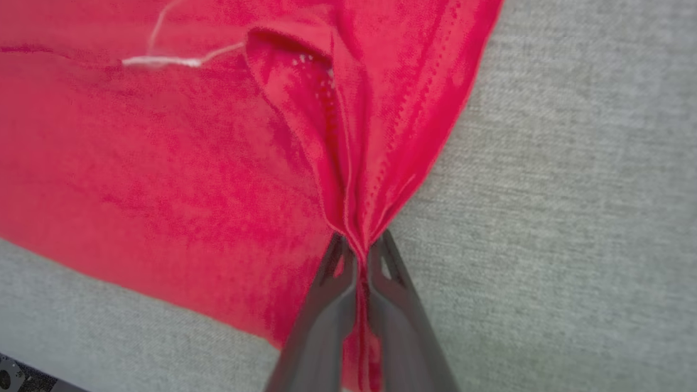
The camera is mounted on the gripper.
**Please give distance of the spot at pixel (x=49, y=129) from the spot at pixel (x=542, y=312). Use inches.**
6.8

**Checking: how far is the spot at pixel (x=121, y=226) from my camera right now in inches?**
4.9

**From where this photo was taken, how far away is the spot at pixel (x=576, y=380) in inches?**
3.8

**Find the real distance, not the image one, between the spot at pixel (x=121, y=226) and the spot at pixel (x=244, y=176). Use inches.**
2.1

